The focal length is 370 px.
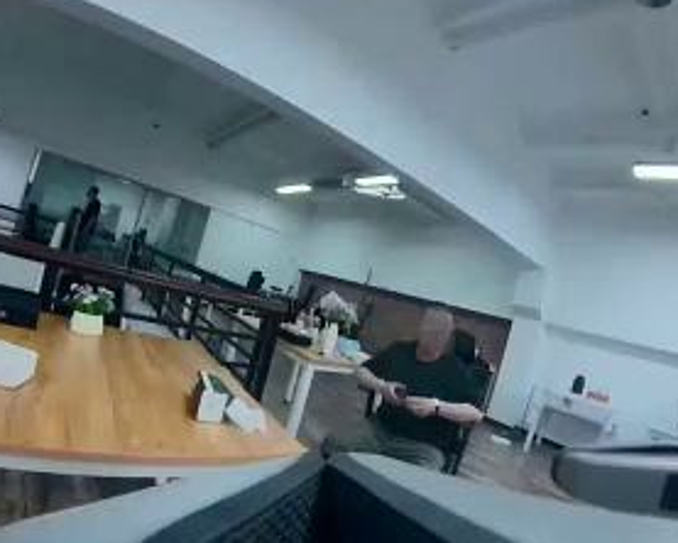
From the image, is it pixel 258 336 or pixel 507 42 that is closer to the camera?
pixel 258 336

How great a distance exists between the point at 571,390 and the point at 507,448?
106.9cm

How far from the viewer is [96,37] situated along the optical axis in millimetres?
3813

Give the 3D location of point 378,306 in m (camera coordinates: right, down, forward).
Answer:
(0.672, 0.610, 6.307)

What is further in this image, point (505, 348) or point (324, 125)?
point (505, 348)

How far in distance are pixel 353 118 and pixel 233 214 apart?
4716 mm

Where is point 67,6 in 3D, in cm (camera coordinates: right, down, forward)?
(-131.6, -130.8, 132.6)

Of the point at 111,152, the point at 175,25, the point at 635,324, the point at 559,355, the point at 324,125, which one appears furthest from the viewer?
the point at 111,152

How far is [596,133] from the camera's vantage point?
3.334 meters

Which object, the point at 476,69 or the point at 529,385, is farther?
the point at 529,385

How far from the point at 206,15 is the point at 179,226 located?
5484 mm

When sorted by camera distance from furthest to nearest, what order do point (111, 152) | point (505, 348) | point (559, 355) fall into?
point (111, 152) > point (505, 348) > point (559, 355)

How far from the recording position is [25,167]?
507.2 centimetres

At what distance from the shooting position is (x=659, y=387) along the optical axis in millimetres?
3307

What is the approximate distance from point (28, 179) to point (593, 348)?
342.97 inches

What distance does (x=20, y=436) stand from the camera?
529 mm

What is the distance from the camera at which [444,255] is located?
18.620ft

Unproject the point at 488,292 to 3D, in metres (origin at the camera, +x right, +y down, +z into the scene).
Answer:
(2.140, 0.296, 5.103)

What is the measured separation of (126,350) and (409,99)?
253.4 cm

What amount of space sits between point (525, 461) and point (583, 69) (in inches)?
150.09

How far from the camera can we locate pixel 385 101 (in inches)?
98.81

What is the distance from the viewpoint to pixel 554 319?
4.298 m

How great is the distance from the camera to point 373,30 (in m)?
2.382
